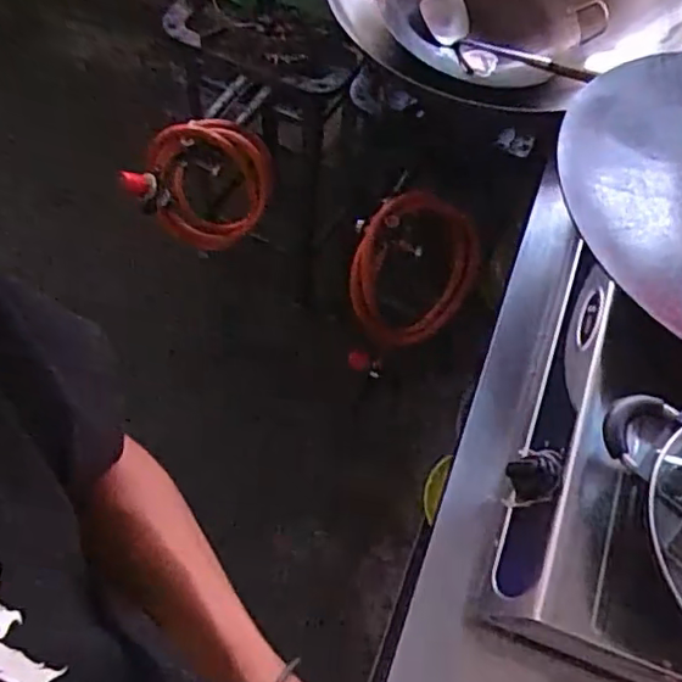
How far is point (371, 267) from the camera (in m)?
1.267
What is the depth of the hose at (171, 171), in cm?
135.2
